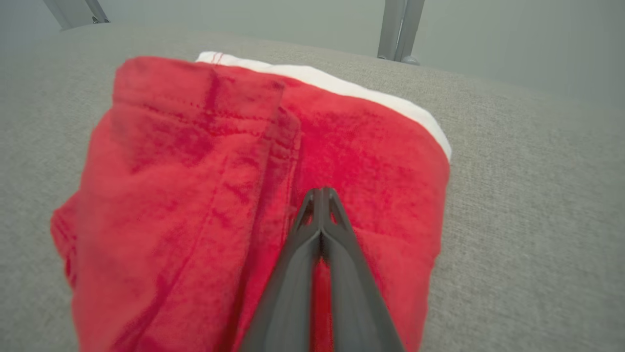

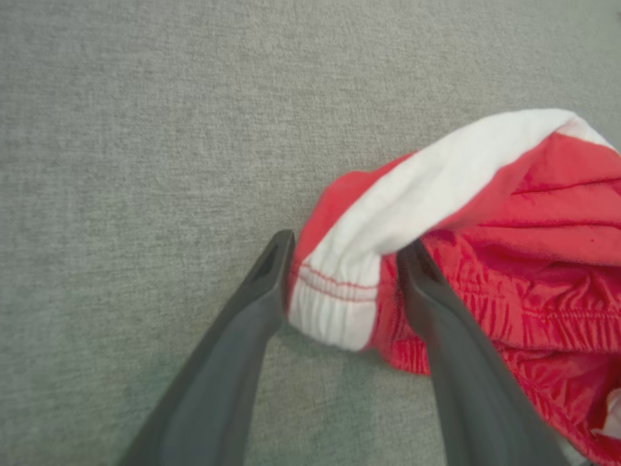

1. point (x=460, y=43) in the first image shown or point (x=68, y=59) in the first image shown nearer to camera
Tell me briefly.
Point (x=68, y=59) in the first image shown is nearer the lens.
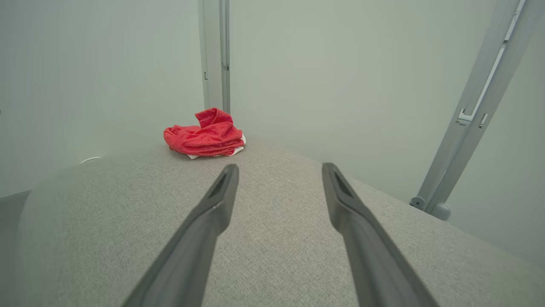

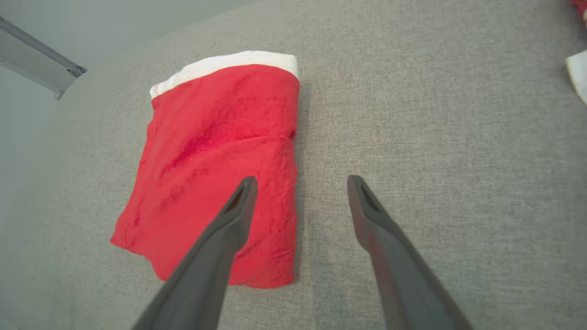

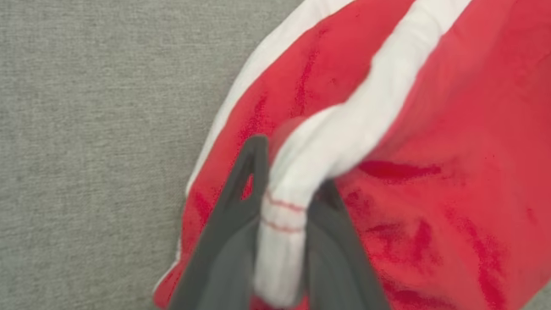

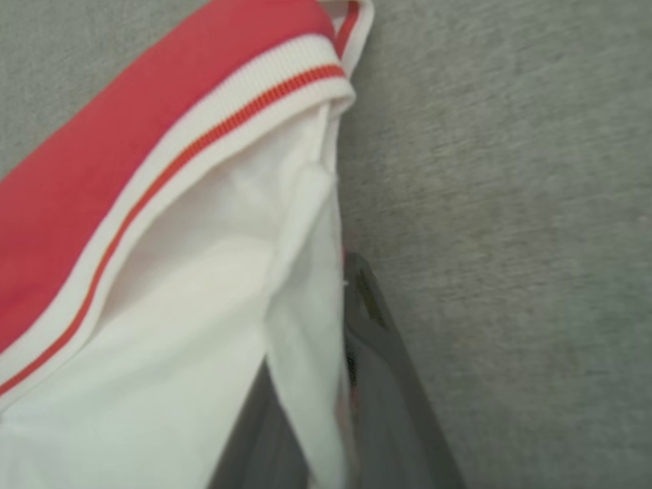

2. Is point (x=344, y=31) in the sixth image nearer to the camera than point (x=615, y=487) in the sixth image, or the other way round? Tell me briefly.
Point (x=615, y=487) in the sixth image is closer.
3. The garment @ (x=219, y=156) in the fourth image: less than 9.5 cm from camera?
No
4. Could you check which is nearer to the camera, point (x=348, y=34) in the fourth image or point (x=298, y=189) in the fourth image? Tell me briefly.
Point (x=298, y=189) in the fourth image sits closer.
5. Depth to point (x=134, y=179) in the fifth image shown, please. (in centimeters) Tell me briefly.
That's 16.1 cm.
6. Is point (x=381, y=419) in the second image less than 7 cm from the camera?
No
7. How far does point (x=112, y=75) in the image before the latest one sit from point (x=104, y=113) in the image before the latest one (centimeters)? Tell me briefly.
Close to 1.9 cm.
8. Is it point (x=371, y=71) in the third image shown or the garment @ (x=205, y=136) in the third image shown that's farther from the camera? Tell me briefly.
Looks like point (x=371, y=71) in the third image shown.
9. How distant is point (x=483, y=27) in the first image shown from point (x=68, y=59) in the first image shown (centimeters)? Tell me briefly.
Roughly 60.3 cm in a straight line.
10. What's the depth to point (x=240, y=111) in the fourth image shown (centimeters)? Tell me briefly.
Close to 16.8 cm.
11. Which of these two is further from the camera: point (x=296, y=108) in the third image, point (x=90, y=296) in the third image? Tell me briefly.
Point (x=296, y=108) in the third image is further away.
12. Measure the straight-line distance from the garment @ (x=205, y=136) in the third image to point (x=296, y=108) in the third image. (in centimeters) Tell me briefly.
Roughly 43.0 cm in a straight line.
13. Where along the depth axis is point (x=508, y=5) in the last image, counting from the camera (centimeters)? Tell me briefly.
Estimated at 9.1 cm.
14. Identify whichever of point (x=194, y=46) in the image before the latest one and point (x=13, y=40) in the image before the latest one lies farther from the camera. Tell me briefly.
Point (x=194, y=46) in the image before the latest one is deeper.
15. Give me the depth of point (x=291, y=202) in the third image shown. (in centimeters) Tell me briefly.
Close to 32.1 cm.
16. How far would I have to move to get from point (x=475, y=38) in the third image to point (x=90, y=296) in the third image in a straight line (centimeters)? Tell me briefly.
Around 70.8 cm, point to point.
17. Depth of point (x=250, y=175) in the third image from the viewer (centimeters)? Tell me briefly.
39.1 cm, roughly.
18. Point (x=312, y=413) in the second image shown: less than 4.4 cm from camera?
No
